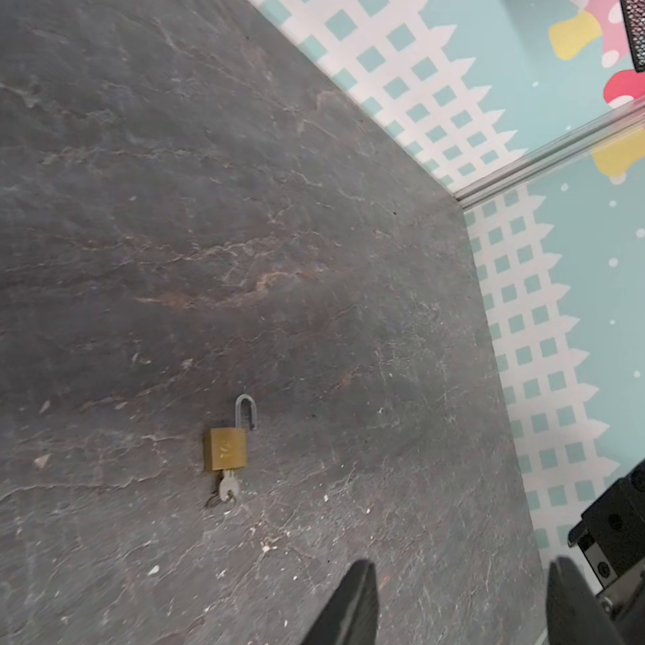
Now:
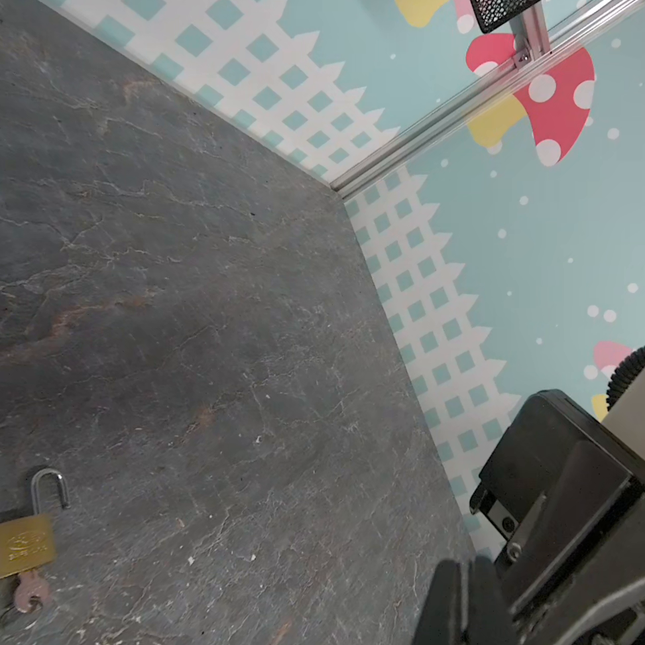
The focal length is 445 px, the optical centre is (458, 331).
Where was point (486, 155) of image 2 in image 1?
[609, 184]
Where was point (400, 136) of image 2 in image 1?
[525, 158]
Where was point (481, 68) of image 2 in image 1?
[616, 101]
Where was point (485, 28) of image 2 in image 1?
[639, 67]
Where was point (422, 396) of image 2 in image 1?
[510, 406]
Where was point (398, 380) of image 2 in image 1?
[491, 386]
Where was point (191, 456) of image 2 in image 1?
[334, 411]
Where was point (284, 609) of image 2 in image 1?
[386, 564]
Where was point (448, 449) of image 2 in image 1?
[528, 462]
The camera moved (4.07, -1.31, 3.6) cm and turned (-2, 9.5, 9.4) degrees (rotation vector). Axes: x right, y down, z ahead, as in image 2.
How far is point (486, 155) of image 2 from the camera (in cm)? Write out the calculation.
Same point in image 1: (609, 184)
Lens distortion: small, but non-square pixels can throw off triangulation
Estimated depth ≈ 80.7 cm
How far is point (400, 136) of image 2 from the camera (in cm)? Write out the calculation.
Same point in image 1: (525, 158)
Lens distortion: small, but non-square pixels can throw off triangulation
Estimated depth ≈ 83.3 cm
